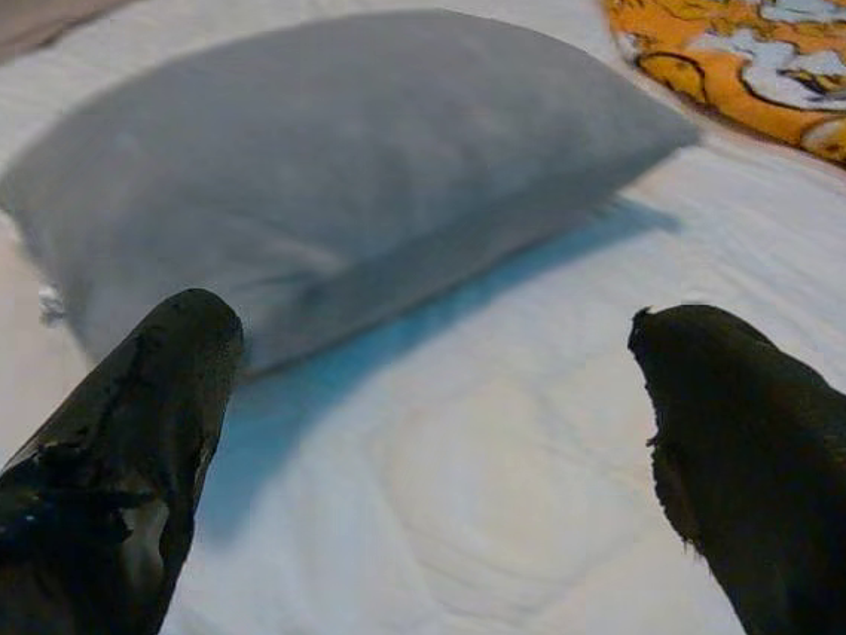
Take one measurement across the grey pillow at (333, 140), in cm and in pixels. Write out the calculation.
Actual span ≈ 18.6 cm
Opposite edges: (281, 30), (412, 307)
Span in the image = √((412 - 281)² + (307 - 30)²) = 306 px
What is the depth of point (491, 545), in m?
0.283
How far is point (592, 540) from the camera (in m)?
0.284
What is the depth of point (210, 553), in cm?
28.1
